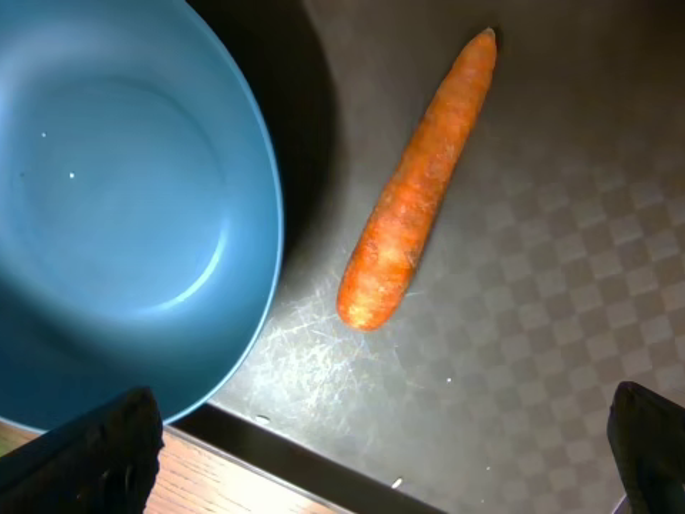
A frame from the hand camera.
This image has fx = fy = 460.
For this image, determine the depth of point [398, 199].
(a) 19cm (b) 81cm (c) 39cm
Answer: a
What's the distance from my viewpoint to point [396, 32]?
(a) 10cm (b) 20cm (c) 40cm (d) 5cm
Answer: b
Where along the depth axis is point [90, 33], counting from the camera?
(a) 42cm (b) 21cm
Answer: b
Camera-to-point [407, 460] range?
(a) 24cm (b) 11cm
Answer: a
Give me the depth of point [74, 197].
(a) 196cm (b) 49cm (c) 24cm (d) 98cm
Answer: c
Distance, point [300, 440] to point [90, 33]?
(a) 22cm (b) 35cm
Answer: a
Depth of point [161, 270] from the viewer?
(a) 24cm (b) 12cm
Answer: a
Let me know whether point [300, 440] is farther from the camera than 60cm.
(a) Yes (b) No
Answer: b
